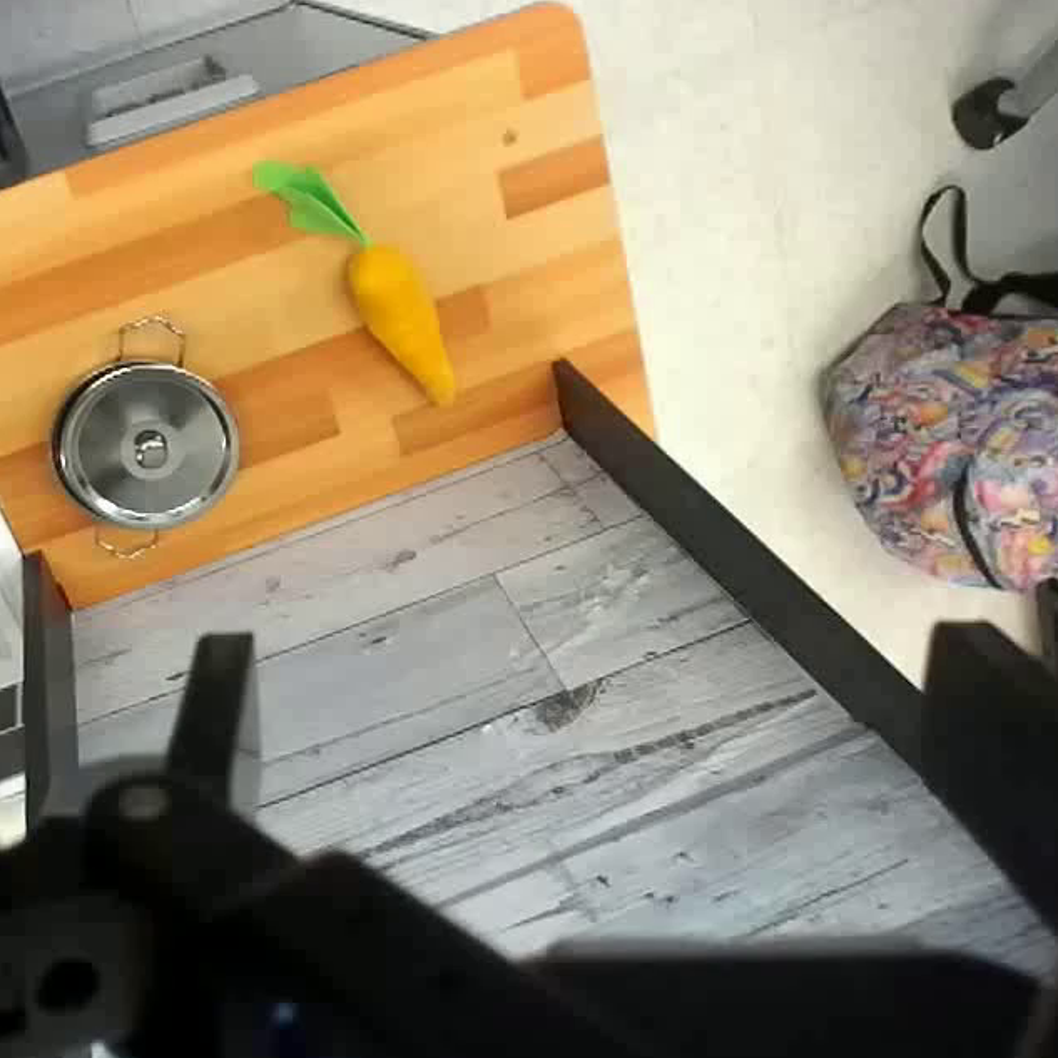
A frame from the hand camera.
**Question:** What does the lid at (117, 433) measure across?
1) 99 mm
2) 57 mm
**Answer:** 1

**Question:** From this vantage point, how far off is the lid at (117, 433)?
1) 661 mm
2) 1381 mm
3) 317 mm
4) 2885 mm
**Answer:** 1

